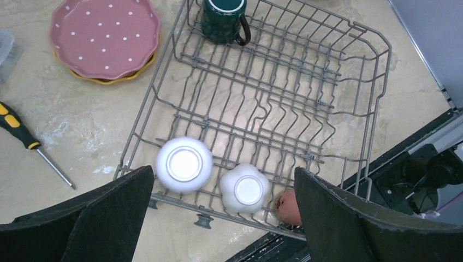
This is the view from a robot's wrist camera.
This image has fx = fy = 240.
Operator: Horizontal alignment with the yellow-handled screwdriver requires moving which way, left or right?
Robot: Left
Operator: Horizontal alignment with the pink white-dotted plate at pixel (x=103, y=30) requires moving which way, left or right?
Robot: Left
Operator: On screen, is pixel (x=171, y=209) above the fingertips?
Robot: No
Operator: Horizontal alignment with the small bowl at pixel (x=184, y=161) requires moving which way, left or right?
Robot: Left
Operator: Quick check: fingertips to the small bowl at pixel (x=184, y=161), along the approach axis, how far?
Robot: 15.2 cm
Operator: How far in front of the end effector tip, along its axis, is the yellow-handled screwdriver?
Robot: 19.5 cm
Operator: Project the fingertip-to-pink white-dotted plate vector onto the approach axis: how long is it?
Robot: 36.3 cm
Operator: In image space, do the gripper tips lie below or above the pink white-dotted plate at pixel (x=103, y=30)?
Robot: Below
